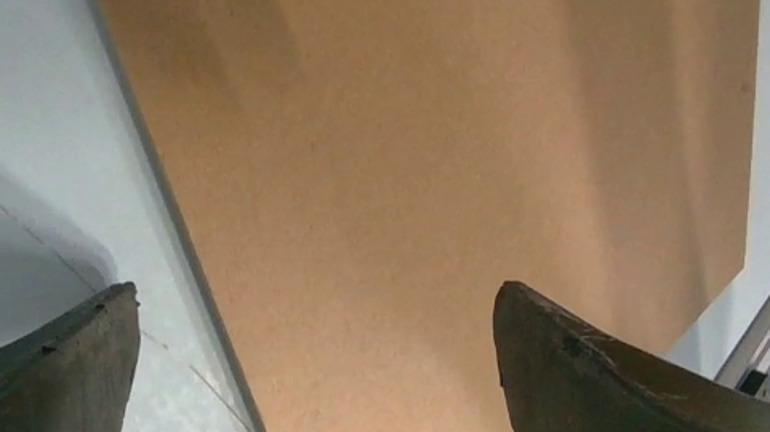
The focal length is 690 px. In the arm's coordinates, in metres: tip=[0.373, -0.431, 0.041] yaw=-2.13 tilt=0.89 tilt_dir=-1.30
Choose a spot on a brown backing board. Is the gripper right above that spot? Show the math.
Brown backing board: at (431, 12)
Going straight down, the gripper lands at: (246, 269)
Offset right in the picture ≈ 0.061 m
Offset up in the picture ≈ 0.062 m
Picture right, in the arm's axes = (cos(yaw), sin(yaw)) = (cos(-2.13), sin(-2.13)) = (-0.531, -0.848)
Picture up, in the arm's axes = (-sin(yaw), cos(yaw)) = (0.848, -0.531)
Move = offset right × picture right + offset up × picture up = 0.061 × (-0.531, -0.848) + 0.062 × (0.848, -0.531) = (0.020, -0.085) m
Target = tip + move = (0.373, -0.431) + (0.020, -0.085) = (0.393, -0.516) m
Length of the move = √(0.020² + (-0.085)²) = 0.087 m
Lined up (within 0.02 m)? 0.087 ≥ 0.02, so no
